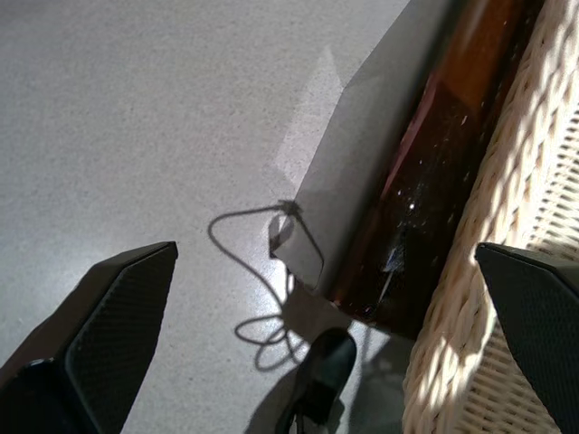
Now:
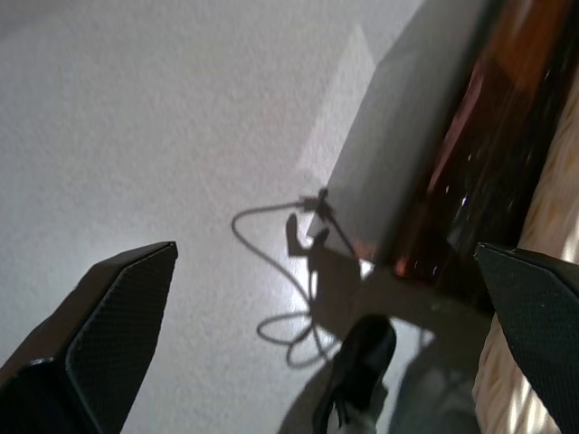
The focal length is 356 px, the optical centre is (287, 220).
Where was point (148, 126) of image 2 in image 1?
[118, 137]
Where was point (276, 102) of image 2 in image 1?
[246, 118]
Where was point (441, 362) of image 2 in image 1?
[400, 371]
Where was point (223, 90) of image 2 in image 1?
[195, 105]
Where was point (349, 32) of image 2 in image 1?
[318, 54]
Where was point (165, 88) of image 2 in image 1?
[136, 100]
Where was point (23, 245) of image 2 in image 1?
out of view
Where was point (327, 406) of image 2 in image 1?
[289, 416]
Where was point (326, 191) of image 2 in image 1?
[292, 208]
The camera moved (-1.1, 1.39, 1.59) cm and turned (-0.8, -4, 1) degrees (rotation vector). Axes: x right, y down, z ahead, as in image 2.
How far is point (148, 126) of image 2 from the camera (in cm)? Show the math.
Match in image 1: (118, 137)
Lens distortion: small
Without the rotation = (118, 137) rotated by (0.8, 4, -1) degrees = (146, 137)
Parallax in y = 137 - 126 = 11 px
Pixels from centre = 137 - 220 = -83 px
Depth = (focal length × move down - pixels from centre × move ahead) / parallax = (356 × 1.39 - (-83) × 1.59) / 11 = (494.84 - (-131.97)) / 11 = 626.81 / 11 = 57.0 cm
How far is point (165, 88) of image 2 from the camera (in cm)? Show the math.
Match in image 1: (136, 100)
Lens distortion: small
Without the rotation = (136, 100) rotated by (0.8, 4, -1) degrees = (162, 100)
Parallax in y = 100 - 88 = 12 px
Pixels from centre = 100 - 220 = -120 px
Depth = (focal length × move down - pixels from centre × move ahead) / parallax = (356 × 1.39 - (-120) × 1.59) / 12 = (494.84 - (-190.8)) / 12 = 685.64 / 12 = 57.1 cm
